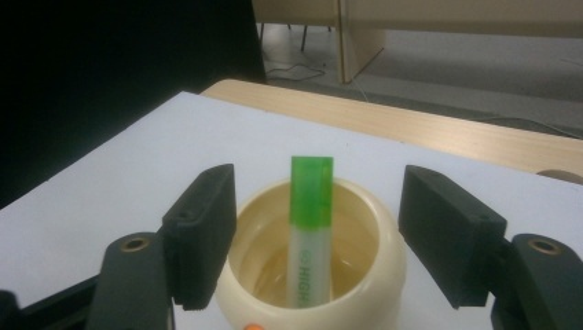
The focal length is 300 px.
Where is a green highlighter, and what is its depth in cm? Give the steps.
Position in the image: (311, 206)
Edges: (291, 231), (331, 232)
Span in the image = sqrt((331 - 291)^2 + (232 - 231)^2) = 40 px
Real span: about 2.2 cm
Depth = focal length * real span / span in the image = 300 * 2.2 / 40 = 16.5 cm
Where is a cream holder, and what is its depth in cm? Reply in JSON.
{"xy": [371, 296], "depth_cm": 12.9}
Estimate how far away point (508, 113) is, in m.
1.403
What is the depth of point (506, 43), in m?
1.911
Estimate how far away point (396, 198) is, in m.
0.283
